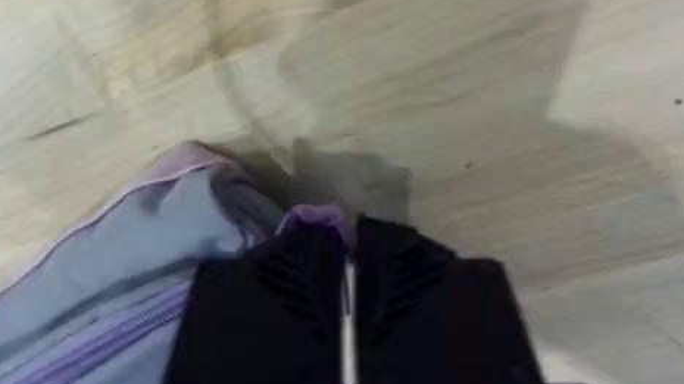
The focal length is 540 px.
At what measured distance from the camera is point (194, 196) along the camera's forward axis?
20.9cm

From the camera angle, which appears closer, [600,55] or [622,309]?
[600,55]

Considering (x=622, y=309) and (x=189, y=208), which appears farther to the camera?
(x=622, y=309)

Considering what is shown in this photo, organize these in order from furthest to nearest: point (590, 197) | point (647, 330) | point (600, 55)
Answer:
point (647, 330) → point (590, 197) → point (600, 55)

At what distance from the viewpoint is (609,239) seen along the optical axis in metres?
0.219

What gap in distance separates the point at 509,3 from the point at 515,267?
10.9 cm

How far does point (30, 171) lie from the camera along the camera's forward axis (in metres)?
0.247

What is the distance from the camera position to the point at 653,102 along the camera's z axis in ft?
0.638

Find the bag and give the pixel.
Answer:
(90, 331)

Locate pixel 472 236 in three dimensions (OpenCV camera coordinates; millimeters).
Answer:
(55, 19, 228)

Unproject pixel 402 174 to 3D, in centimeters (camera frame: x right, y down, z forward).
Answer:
(2.5, -0.7, 22.1)

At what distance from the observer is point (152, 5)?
0.207 metres

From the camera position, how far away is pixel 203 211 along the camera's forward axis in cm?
20.9

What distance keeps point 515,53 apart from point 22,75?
200mm

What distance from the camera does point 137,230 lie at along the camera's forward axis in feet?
0.706

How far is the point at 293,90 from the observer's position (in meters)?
0.213

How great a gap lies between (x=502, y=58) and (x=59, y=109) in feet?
0.603

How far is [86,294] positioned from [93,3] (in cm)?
11.6
